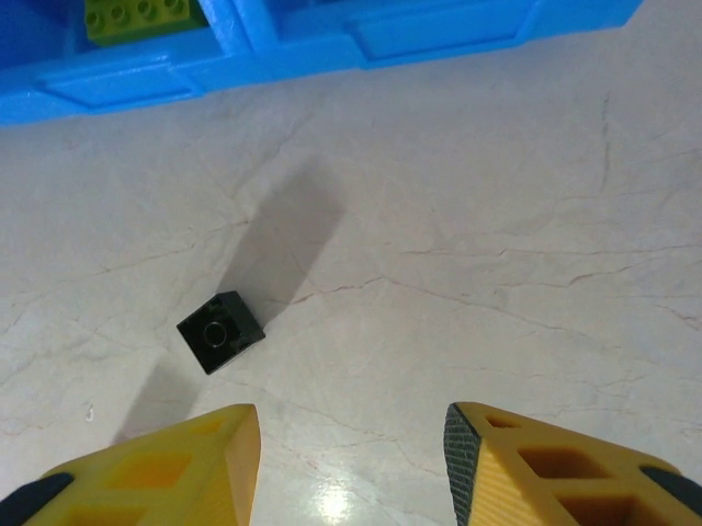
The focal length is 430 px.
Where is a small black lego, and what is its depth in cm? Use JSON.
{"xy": [223, 328], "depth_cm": 22.3}
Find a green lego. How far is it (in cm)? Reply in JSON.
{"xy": [115, 22], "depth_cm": 22.8}
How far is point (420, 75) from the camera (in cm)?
22.0
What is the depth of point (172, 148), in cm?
25.1
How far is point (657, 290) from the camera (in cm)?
19.8
